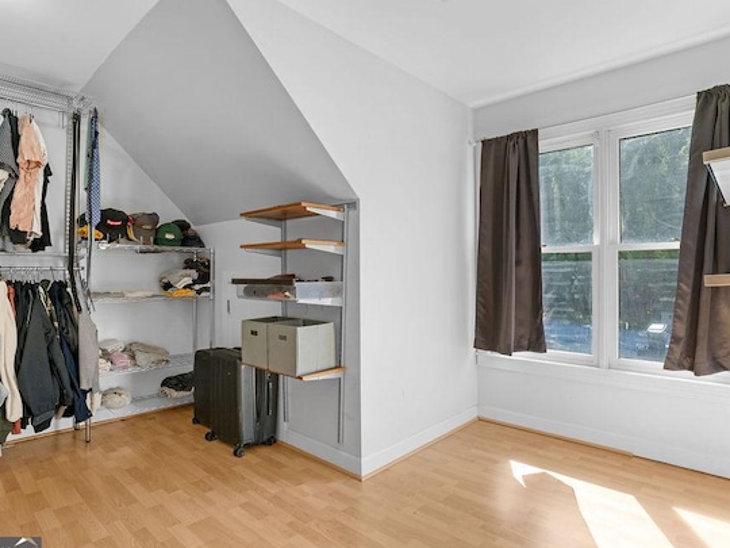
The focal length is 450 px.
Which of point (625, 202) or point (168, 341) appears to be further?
point (168, 341)

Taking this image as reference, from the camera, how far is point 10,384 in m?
2.84

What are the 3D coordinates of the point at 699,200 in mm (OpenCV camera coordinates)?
(1961, -427, 2557)

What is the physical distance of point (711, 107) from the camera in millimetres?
2520

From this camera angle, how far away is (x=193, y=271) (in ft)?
13.3

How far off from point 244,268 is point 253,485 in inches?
70.8

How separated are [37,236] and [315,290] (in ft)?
6.63

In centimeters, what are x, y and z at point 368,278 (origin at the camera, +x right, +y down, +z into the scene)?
(2, 3, 279)

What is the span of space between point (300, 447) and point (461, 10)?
2809mm

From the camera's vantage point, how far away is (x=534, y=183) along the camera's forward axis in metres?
3.29

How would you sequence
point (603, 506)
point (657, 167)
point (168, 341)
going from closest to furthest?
point (603, 506) < point (657, 167) < point (168, 341)

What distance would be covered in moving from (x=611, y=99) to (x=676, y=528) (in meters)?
2.58

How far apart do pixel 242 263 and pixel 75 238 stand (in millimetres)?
1197

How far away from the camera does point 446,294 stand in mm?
3449

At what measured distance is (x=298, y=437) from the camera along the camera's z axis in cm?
309

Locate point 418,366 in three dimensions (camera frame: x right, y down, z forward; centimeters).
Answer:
(38, 65, 316)

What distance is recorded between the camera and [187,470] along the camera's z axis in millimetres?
2814

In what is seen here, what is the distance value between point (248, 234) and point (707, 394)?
134 inches

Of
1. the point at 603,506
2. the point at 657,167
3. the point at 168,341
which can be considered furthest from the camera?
the point at 168,341

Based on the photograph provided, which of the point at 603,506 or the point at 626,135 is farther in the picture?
the point at 626,135

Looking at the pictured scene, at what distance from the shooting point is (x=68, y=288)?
3.32 metres

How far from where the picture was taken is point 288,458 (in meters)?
2.97

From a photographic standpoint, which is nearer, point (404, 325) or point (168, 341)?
point (404, 325)
